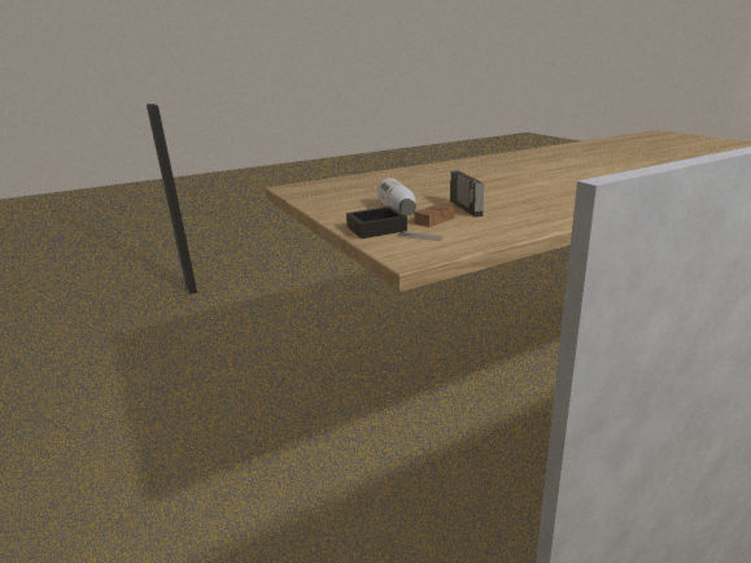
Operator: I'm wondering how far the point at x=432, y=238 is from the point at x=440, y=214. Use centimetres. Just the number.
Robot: 9.6
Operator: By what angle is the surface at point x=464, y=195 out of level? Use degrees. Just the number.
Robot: 90
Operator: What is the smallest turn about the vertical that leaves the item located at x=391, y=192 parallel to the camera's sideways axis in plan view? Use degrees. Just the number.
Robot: 76
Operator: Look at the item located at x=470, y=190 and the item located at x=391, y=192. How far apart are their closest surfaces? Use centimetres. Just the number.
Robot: 9.8
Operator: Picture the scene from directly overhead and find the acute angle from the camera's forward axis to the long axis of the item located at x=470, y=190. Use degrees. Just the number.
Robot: 14
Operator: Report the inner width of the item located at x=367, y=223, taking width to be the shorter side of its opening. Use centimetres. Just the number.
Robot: 6.0
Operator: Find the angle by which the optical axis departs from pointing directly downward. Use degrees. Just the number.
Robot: 66
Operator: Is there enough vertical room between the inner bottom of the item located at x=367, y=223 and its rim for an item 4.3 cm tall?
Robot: No.
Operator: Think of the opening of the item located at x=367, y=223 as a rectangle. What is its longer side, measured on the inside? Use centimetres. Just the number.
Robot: 7.3
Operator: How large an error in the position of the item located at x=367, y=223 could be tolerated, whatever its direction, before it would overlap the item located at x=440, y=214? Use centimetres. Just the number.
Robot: 3.0
